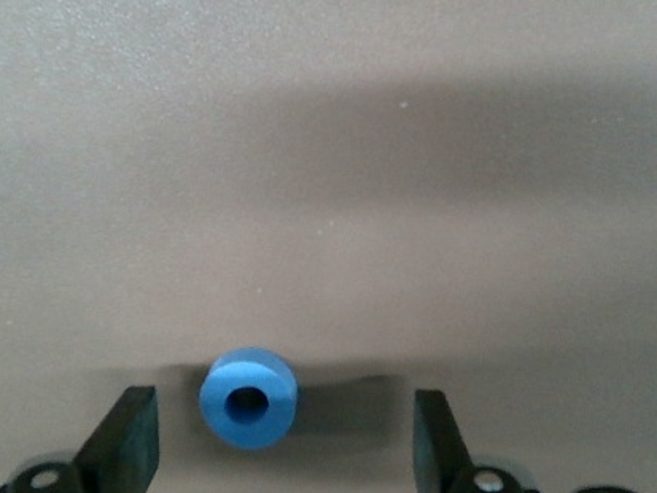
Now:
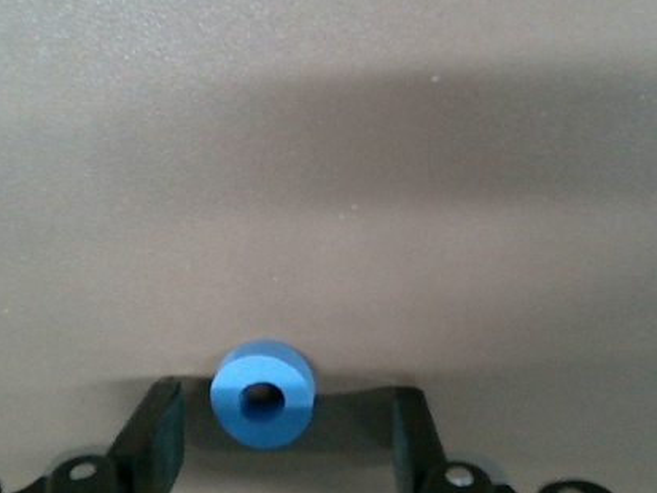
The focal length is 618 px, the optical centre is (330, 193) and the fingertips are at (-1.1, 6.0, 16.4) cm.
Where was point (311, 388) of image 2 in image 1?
[294, 394]
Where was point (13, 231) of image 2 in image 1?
[15, 247]
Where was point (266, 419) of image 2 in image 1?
[251, 421]
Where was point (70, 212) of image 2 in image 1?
[69, 229]
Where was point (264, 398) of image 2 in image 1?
[249, 402]
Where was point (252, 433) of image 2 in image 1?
[238, 434]
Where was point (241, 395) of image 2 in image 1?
[227, 399]
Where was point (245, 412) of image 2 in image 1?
[231, 415]
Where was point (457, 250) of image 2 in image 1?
[447, 253]
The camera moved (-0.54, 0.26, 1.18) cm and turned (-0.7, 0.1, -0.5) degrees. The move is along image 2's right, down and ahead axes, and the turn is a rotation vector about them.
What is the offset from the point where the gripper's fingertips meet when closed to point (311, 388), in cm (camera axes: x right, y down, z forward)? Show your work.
Same point in image 1: (294, 394)
Lens distortion: small
Without the rotation = (294, 394) rotated by (0.7, -0.1, 0.5) degrees = (291, 385)
Disparity in x = 291 − 311 = -20 px
Pixels from centre = 291 − 330 = -39 px
Depth = (focal length × move right − pixels from centre × move ahead) ÷ disparity = (618 × (-0.54) − (-39) × 1.18) ÷ (-20) = (-333.72 − (-46.02)) ÷ (-20) = -287.7 ÷ (-20) = 14.4 cm
Right of the camera = (x − centre x) × depth ÷ focal length = (311 − 330) × 14.4 ÷ 618 = -0.4 cm
Down from the camera = (y − centre y) × depth ÷ focal length = (388 − 193) × 14.4 ÷ 618 = 4.5 cm
Offset = (right, down, depth) − fingertips = (-0.4, 4.5, 14.4) − (-1.1, 6.0, 16.4) = (0.7, -1.5, -2.0) cm
Between the fingers? maybe
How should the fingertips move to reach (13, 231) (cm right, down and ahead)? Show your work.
Same point in image 1: (15, 247)
Lens distortion: small
Without the rotation = (15, 247) rotated by (0.7, -0.1, 0.5) degrees = (14, 237)
Disparity in y = 237 − 231 = 6 px, too small to triangulate
Depth by eye ≈ 15.1 cm
Right of the camera = (x − centre x) × depth ÷ focal length = (13 − 330) × 15.1 ÷ 618 = -7.7 cm
Down from the camera = (y − centre y) × depth ÷ focal length = (231 − 193) × 15.1 ÷ 618 = 0.9 cm
Offset = (right, down, depth) − fingertips = (-7.7, 0.9, 15.1) − (-1.1, 6.0, 16.4) = (-6.6, -5.1, -1.3) cm
Between the fingers? no
